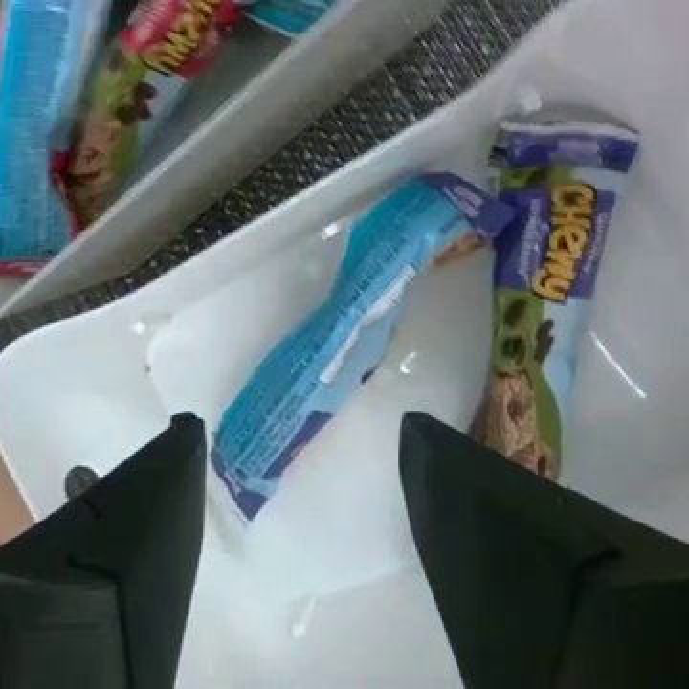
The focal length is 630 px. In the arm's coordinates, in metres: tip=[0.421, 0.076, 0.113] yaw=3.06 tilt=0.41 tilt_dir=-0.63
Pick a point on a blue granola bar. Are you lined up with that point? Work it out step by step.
Blue granola bar: at (358, 328)
Where the gripper would land: (403, 349)
Error right in the picture ≈ -0.010 m
Error up in the picture ≈ 0.010 m
Picture right, in the arm's axes = (cos(yaw), sin(yaw)) = (cos(3.06), sin(3.06)) = (-0.997, 0.082)
Picture up, in the arm's axes = (-sin(yaw), cos(yaw)) = (-0.082, -0.997)
Move = error right × picture right + error up × picture up = -0.010 × (-0.997, 0.082) + 0.010 × (-0.082, -0.997) = (0.009, -0.011) m
Target = tip + move = (0.421, 0.076) + (0.009, -0.011) = (0.430, 0.065) m
Length of the move = √(0.009² + (-0.011)²) = 0.014 m
Lined up (within 0.02 m)? 0.014 < 0.02, so yes
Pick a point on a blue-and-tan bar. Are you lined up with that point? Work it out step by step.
Blue-and-tan bar: at (322, 356)
Where the gripper would land: (403, 349)
Error right in the picture ≈ -0.020 m
Error up in the picture ≈ 0.000 m
Picture right, in the arm's axes = (cos(yaw), sin(yaw)) = (cos(3.06), sin(3.06)) = (-0.997, 0.082)
Picture up, in the arm's axes = (-sin(yaw), cos(yaw)) = (-0.082, -0.997)
Move = error right × picture right + error up × picture up = -0.020 × (-0.997, 0.082) + 0.000 × (-0.082, -0.997) = (0.020, -0.002) m
Target = tip + move = (0.421, 0.076) + (0.020, -0.002) = (0.441, 0.074) m
Length of the move = √(0.020² + (-0.002)²) = 0.02010 m
Lined up (within 0.02 m)? 0.02010 ≥ 0.02, so no
